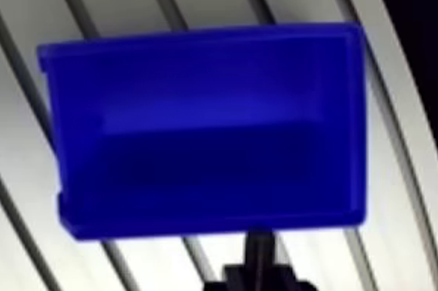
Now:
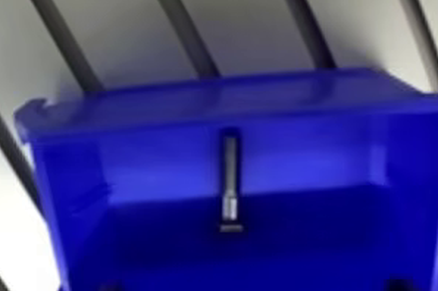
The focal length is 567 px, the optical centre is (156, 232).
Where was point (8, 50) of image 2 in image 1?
[34, 14]
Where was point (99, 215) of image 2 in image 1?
[95, 141]
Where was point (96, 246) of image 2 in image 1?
[91, 163]
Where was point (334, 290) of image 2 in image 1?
[277, 194]
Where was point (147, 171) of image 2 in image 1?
[134, 109]
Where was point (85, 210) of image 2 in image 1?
[85, 133]
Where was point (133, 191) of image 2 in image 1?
[122, 125]
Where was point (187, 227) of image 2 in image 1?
[163, 154]
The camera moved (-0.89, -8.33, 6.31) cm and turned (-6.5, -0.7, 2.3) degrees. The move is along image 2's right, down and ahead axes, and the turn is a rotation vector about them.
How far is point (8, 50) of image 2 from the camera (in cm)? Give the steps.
Match in image 1: (34, 14)
Lens distortion: too large to triangulate
Depth by eye: about 24.4 cm
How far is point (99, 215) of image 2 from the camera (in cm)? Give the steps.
Match in image 1: (95, 141)
Lens distortion: small
Corrected for the turn = (95, 141) rotated by (6.5, 0.7, -2.3) degrees = (96, 76)
Shift in y = 76 - 215 = -139 px
Pixels from centre = 76 - 232 = -156 px
Depth = (focal length * move down - pixels from centre * move ahead) / shift = (567 * (-8.33) - (-156) * 6.31) / (-139) = (-4723.11 - (-984.36)) / (-139) = -3738.75 / (-139) = 26.9 cm
